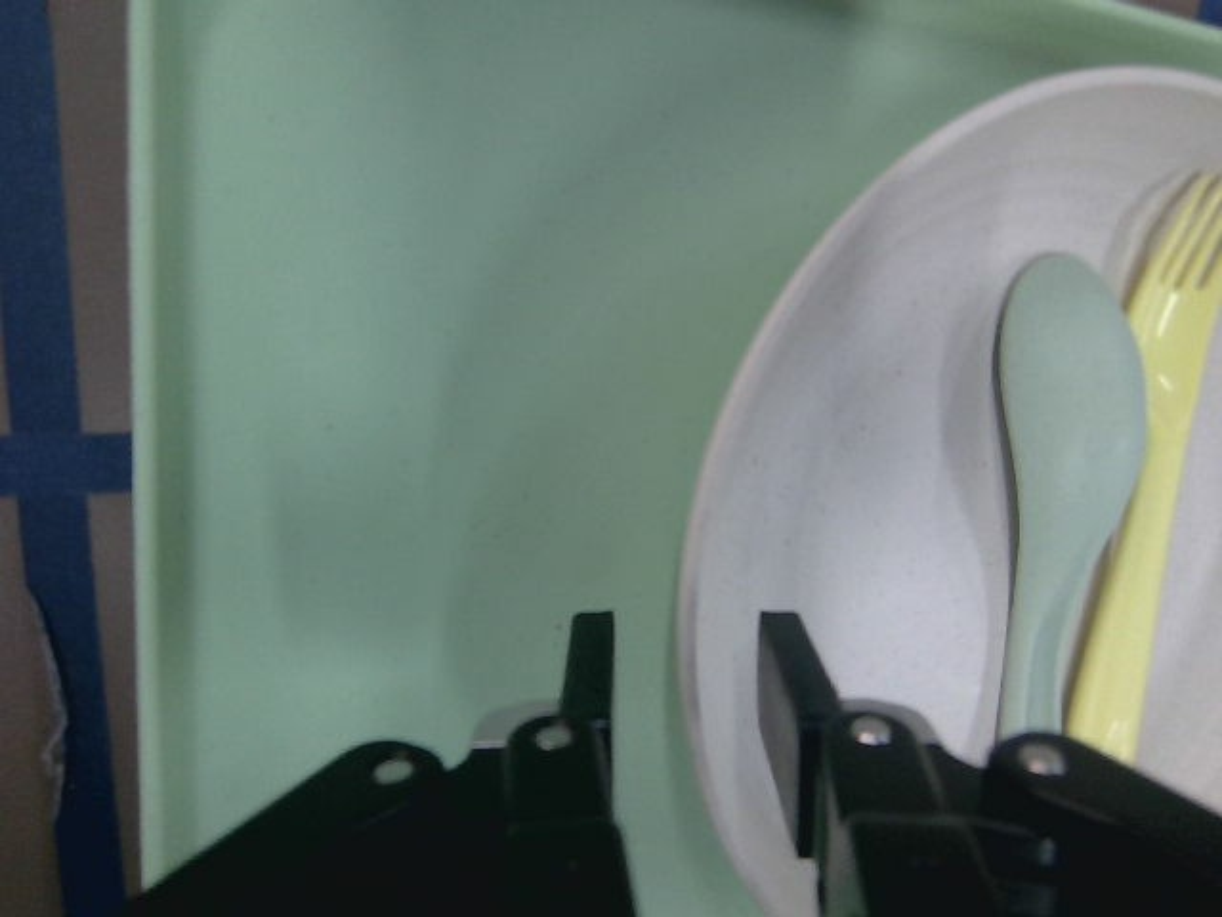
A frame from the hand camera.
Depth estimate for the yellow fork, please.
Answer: 20.0 centimeters
